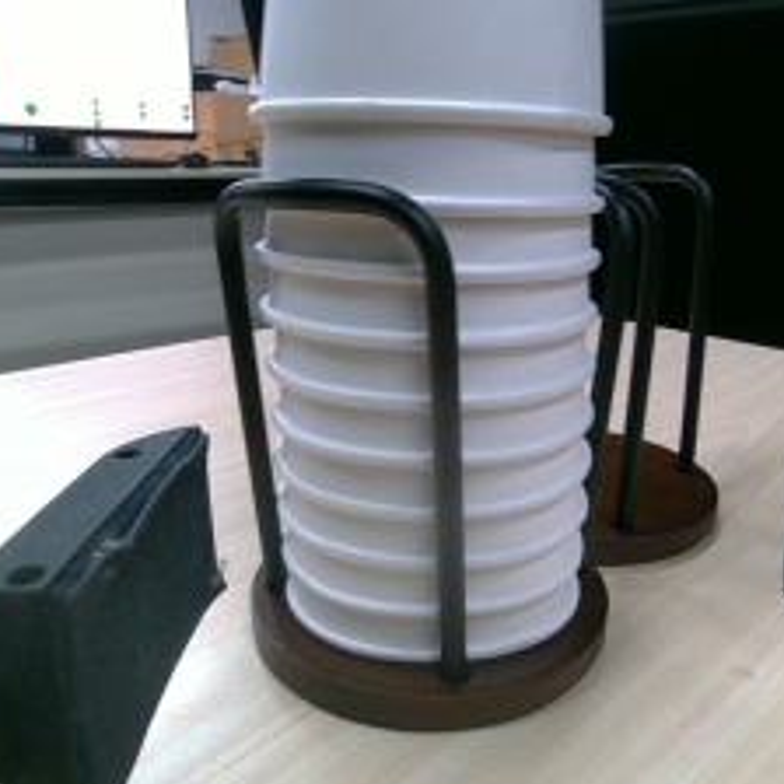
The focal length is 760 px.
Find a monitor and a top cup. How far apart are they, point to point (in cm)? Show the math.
Monitor: pixel (54, 71), depth ≈ 147.3 cm
Top cup: pixel (446, 50), depth ≈ 14.9 cm
Offset across the image ≈ 95.3 cm
Depth offset = 147.3 - 14.9 = 132.4 cm
Straight-line distance = √(offset across the image² + depth offset²) = √(95.3² + 132.4²) = 163.1 cm
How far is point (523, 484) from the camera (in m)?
0.180
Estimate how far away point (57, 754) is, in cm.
6.2
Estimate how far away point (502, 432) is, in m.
0.173
